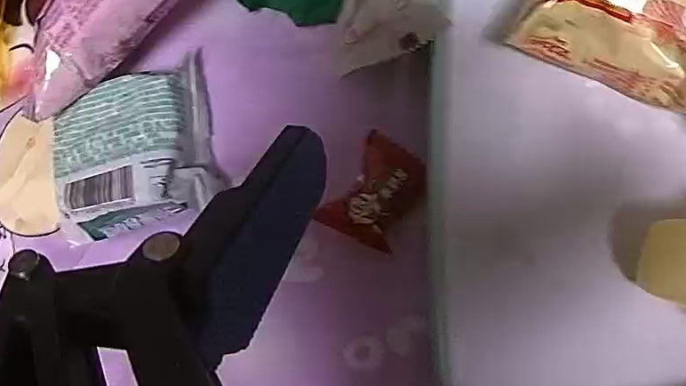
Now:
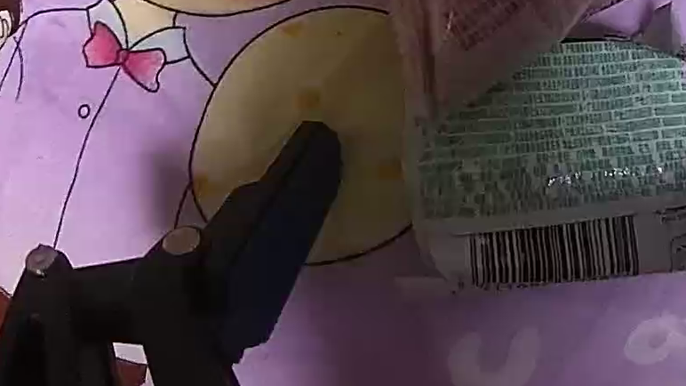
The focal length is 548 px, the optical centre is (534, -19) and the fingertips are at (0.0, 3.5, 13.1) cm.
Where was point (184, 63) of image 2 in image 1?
out of view
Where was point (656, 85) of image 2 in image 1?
[146, 92]
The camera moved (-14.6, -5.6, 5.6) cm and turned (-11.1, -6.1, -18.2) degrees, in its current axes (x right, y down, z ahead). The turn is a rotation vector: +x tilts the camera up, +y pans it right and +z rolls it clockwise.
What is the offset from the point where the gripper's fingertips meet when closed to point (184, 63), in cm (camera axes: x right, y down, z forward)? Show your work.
Match in image 1: out of view, so can't triangulate
Depth by eye ≈ 11.1 cm
Right of the camera ≈ -8.4 cm
Down from the camera ≈ 2.0 cm
Offset = (right, down, depth) − fingertips = (-8.4, 2.0, 11.1) − (0.0, 3.5, 13.1) = (-8.4, -1.5, -2.0) cm
Between the fingers? no
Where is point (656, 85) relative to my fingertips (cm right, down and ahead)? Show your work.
Match in image 1: (146, 92)
Lens distortion: too large to triangulate
Depth by eye ≈ 11.3 cm
Right of the camera = (x − centre x) × depth / focal length = (656 − 534) × 11.3 / 548 = 2.5 cm
Down from the camera = (y − centre y) × depth / focal length = (85 − (-19)) × 11.3 / 548 = 2.1 cm
Offset = (right, down, depth) − fingertips = (2.5, 2.1, 11.3) − (0.0, 3.5, 13.1) = (2.5, -1.4, -1.8) cm
Between the fingers? maybe
